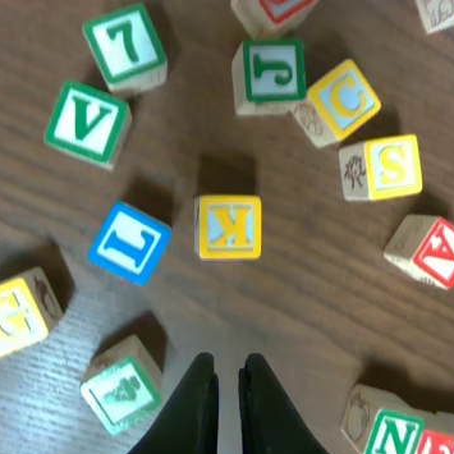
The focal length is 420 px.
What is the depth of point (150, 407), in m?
0.200
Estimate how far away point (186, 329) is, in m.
0.231
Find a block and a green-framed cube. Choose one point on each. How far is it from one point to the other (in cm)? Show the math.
Block: pixel (13, 313), depth ≈ 18.7 cm
Green-framed cube: pixel (90, 122), depth ≈ 18.6 cm
Difference across the image ≈ 9.3 cm
Depth difference = 18.7 - 18.6 = 0.1 cm
Distance = √(difference across the image² + depth difference²) = √(9.3² + 0.1²) = 9.3 cm
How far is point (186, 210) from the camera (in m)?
0.226
